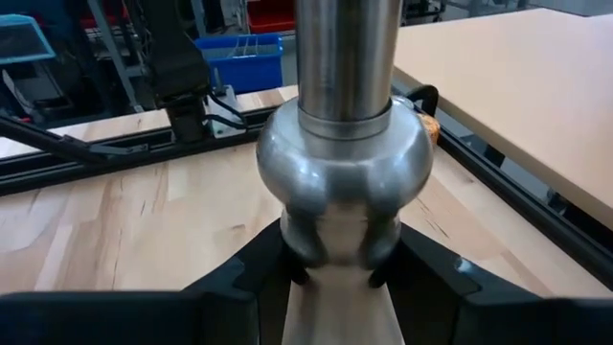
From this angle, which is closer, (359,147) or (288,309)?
(359,147)

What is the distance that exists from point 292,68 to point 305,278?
9.771 feet

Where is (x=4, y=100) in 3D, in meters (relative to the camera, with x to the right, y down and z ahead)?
(-1.876, -0.458, 1.901)

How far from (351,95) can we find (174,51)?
1.342 feet

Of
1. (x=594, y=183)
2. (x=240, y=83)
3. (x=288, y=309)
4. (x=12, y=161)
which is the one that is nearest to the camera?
(x=288, y=309)

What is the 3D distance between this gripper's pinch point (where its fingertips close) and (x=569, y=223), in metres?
0.345

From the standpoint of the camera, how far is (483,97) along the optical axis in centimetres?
56.1

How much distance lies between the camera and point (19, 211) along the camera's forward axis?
0.405 meters

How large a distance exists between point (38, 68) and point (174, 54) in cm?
213.8

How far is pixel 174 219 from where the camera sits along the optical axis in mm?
382

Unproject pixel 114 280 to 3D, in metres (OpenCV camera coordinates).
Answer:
(-0.203, 0.110, 0.321)

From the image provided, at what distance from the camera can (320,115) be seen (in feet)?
0.207

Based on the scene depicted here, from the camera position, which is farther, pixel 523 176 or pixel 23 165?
pixel 23 165

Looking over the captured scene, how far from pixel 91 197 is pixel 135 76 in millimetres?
1985

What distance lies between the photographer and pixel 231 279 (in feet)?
0.203

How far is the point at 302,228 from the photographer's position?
0.073m

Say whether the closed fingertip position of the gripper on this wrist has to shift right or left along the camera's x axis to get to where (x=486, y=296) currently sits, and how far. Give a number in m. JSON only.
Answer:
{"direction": "right", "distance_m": 0.022}

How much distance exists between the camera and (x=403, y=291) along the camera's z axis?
0.273 feet

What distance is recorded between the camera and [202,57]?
16.54 inches

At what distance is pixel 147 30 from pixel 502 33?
35.30 inches

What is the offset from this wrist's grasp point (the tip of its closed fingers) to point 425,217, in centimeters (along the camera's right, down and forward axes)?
(12.9, 3.2, 26.0)

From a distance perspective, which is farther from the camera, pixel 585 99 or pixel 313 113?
pixel 585 99

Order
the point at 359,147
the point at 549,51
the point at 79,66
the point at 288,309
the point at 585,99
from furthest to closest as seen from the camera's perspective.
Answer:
1. the point at 79,66
2. the point at 549,51
3. the point at 585,99
4. the point at 288,309
5. the point at 359,147

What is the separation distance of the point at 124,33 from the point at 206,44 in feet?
3.802

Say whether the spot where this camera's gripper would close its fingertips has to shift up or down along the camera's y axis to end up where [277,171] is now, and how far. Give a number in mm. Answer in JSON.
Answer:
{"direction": "up", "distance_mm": 19}

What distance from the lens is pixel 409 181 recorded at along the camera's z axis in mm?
65

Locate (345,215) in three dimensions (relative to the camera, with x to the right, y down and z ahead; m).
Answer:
(0.008, 0.008, 0.065)
